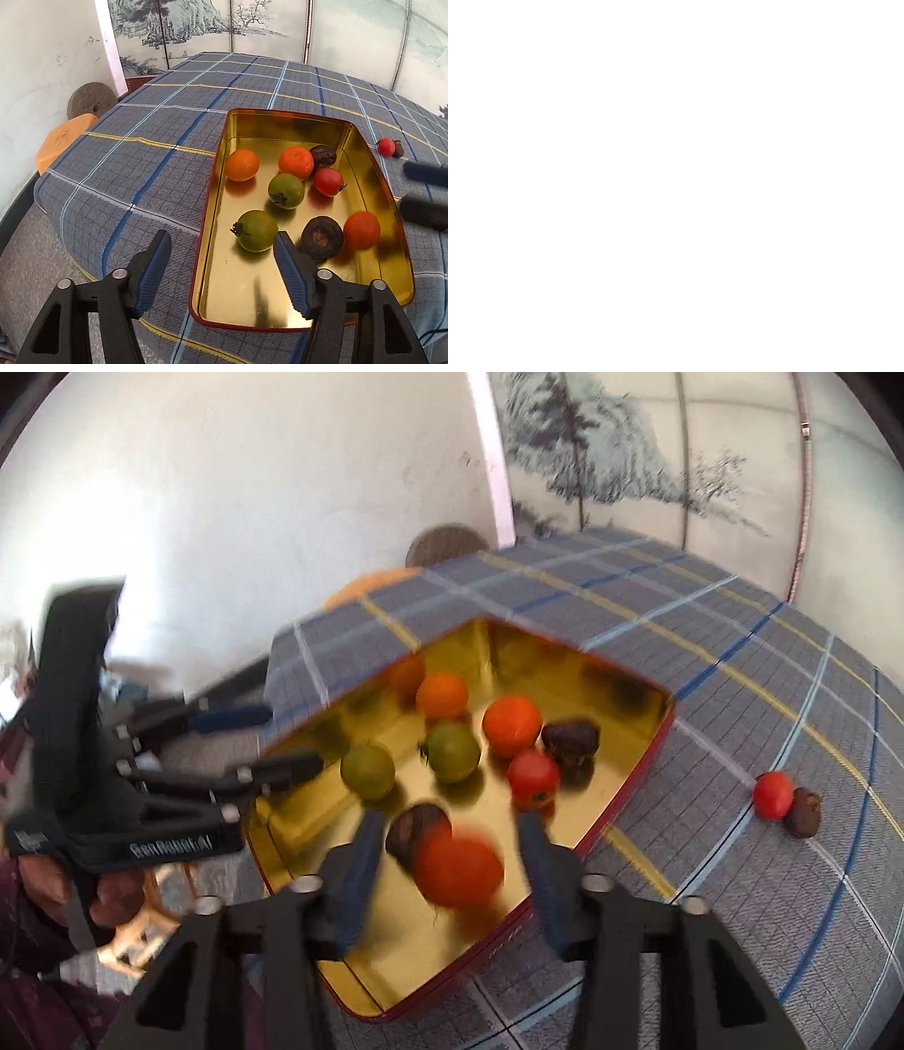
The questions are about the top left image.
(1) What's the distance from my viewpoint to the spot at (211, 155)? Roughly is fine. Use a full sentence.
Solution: As far as I can tell, the spot at (211, 155) is 26cm from the camera.
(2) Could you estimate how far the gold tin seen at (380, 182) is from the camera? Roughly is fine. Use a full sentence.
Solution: The distance from the camera to the gold tin seen at (380, 182) is 16cm.
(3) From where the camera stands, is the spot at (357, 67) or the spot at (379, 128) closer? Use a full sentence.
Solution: Of the spot at (357, 67) and the spot at (379, 128), nearest the camera position is the spot at (379, 128).
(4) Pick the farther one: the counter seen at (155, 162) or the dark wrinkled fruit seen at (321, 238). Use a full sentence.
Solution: For the counter seen at (155, 162) versus the dark wrinkled fruit seen at (321, 238), the deeper object is the counter.
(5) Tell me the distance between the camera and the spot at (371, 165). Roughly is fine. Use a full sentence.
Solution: Looking through the camera, the spot at (371, 165) is about 18cm away.
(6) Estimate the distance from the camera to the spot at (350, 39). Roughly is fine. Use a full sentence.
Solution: Seen from the camera, the spot at (350, 39) lies at a depth of 62cm.
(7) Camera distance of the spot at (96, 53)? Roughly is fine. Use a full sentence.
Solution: The z-distance from the camera to the spot at (96, 53) is 114cm.
